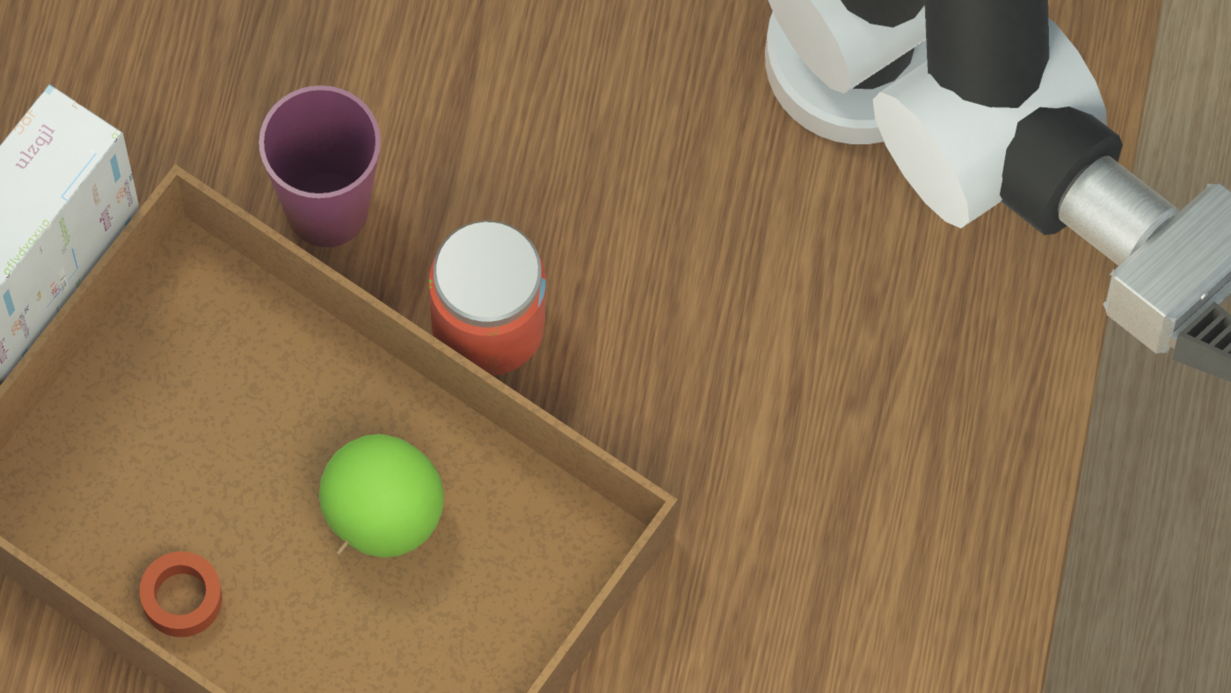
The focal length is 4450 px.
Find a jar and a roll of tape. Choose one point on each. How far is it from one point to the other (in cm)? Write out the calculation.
Jar: at (488, 295), depth ≈ 271.9 cm
Roll of tape: at (172, 568), depth ≈ 274.5 cm
Difference across the image ≈ 25.8 cm
Depth difference = 274.5 - 271.9 = 2.6 cm
Total distance = √(difference across the image² + depth difference²) = √(25.8² + 2.6²) = 25.9 cm
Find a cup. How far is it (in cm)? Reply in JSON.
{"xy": [322, 162], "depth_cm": 283.4}
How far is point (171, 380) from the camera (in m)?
2.80
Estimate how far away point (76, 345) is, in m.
2.79
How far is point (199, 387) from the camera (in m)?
2.80
